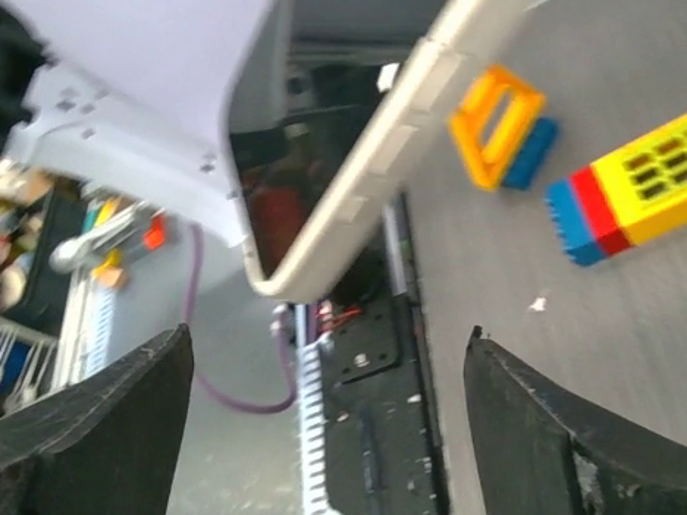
nearest to cam (the surface at (417, 71)|the surface at (674, 182)) - The surface at (417, 71)
nearest to cam (the surface at (466, 81)|the surface at (631, 113)) - The surface at (466, 81)
nearest to cam (the surface at (636, 228)|the surface at (97, 352)) - The surface at (636, 228)
range to the surface at (617, 216) - 46 cm
real distance the surface at (674, 182) to the surface at (636, 228) - 4 cm
point-to-point distance the surface at (417, 71)–the surface at (631, 113) - 49 cm
the surface at (466, 81) to the surface at (617, 216) straight line - 40 cm
